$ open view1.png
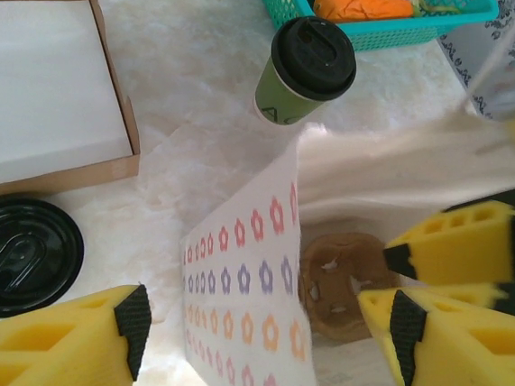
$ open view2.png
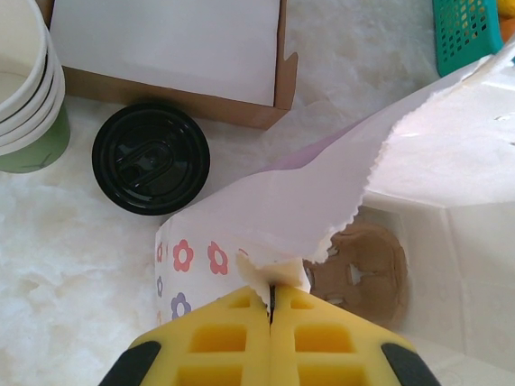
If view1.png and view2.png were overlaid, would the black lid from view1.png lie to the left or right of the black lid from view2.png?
right
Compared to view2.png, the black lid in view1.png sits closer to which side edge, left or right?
right
